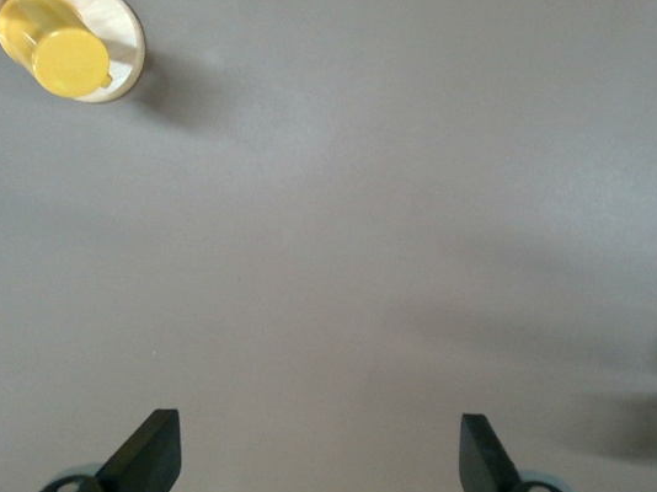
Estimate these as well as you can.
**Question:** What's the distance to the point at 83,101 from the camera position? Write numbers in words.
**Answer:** sixty centimetres

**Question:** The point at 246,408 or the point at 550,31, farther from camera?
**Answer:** the point at 246,408

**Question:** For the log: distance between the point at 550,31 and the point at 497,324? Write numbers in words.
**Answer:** thirty-five centimetres

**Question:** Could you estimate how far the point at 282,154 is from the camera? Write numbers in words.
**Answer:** fifty-eight centimetres

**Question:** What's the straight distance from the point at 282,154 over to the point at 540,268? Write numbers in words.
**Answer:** thirty-four centimetres

